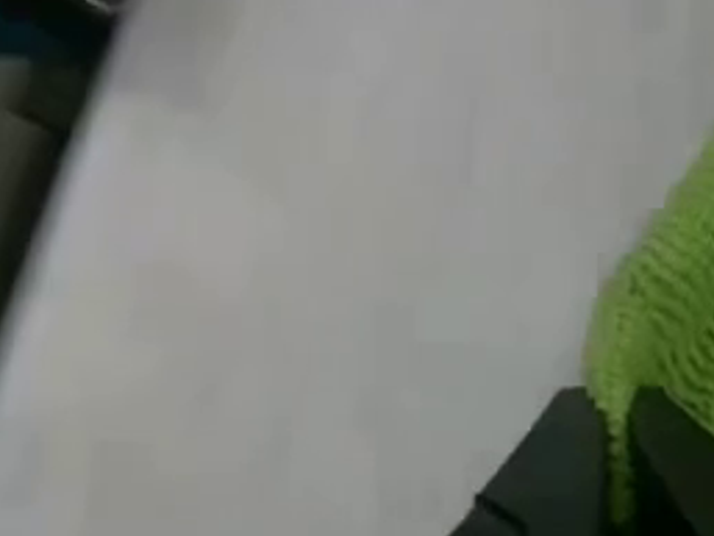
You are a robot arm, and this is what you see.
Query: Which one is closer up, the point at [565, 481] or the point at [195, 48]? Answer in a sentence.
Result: The nearer to the camera, of the point at [565, 481] and the point at [195, 48], is the point at [565, 481].
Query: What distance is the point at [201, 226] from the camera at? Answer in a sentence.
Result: From the viewpoint of this photo, the point at [201, 226] is 7.2 in away.
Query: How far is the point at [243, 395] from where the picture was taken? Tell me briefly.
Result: The depth of the point at [243, 395] is 6.7 in.
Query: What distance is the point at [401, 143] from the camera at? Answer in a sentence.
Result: The camera sees the point at [401, 143] at a depth of 6.7 in.
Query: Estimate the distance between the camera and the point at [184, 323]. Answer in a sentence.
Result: As far as I can tell, the point at [184, 323] is 7.0 in from the camera.
